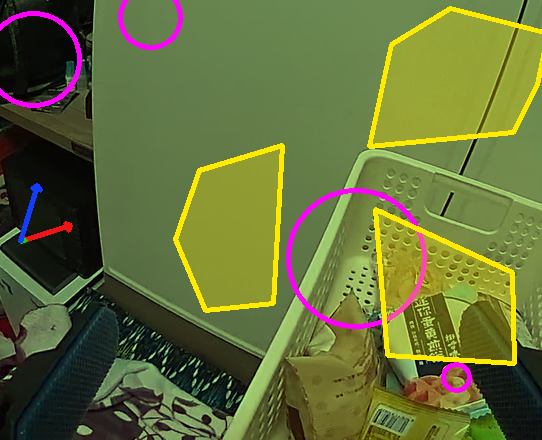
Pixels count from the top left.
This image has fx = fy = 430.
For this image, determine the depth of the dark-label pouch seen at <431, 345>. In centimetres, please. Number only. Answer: 22.6
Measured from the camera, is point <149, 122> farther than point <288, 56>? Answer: yes
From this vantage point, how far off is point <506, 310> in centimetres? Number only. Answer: 30.7
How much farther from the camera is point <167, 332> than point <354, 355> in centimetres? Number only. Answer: 49.6
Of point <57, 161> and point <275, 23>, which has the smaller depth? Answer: point <275, 23>
